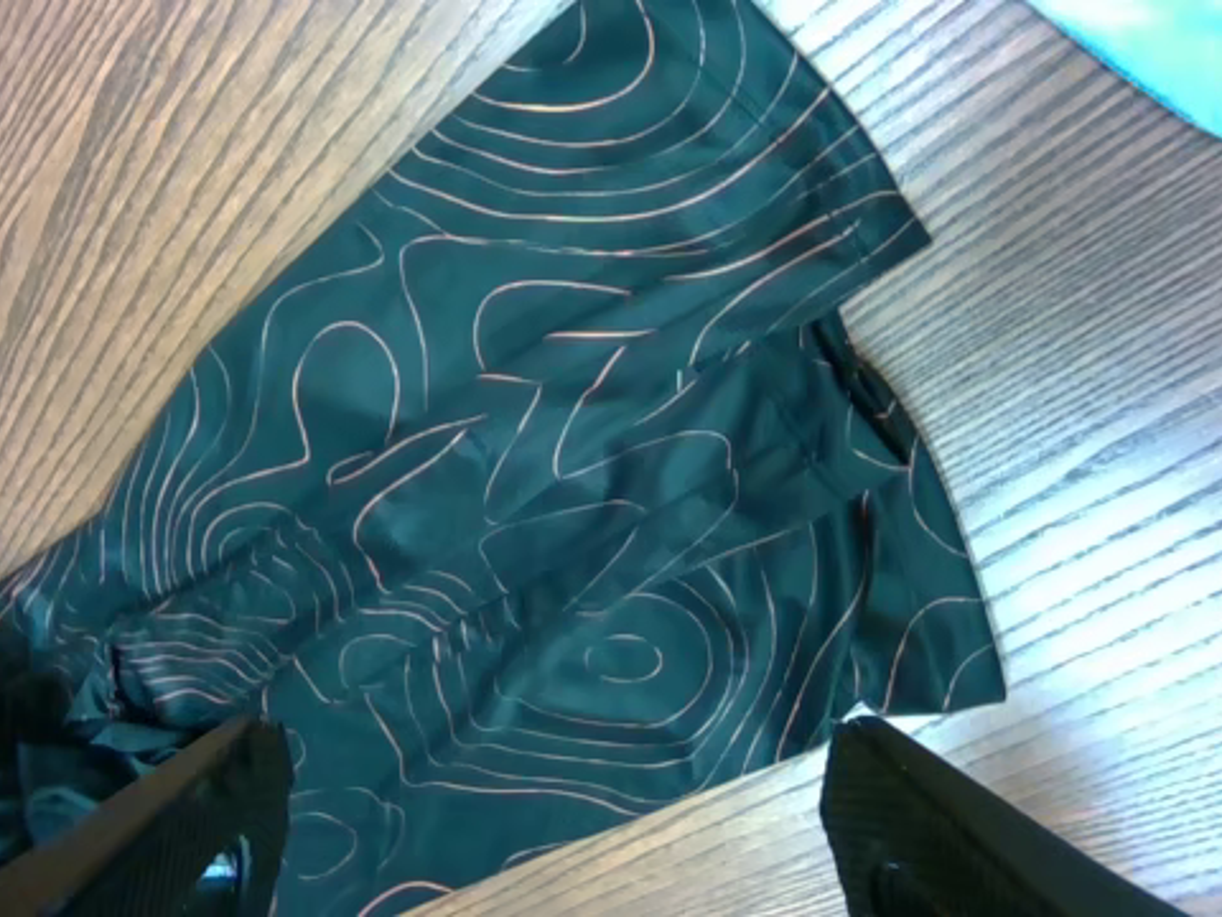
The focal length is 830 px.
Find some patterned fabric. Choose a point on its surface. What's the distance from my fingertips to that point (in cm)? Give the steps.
Where the fingertips would meet: at (553, 759), depth ~ 9.5 cm
Patterned fabric: at (525, 531), depth ~ 29.1 cm
Forward = object depth - fingertip depth = 29.1 - 9.5 = 19.6 cm
Right of the fingertips ~ -1.0 cm
Down from the fingertips ~ -0.8 cm
Distance = sqrt(forward**2 + right**2 + down**2) = sqrt(19.6**2 + (-1.0)**2 + (-0.8)**2) = 19.6 cm
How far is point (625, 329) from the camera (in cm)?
24.4
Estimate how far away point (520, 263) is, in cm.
26.2
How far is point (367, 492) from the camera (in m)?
0.304
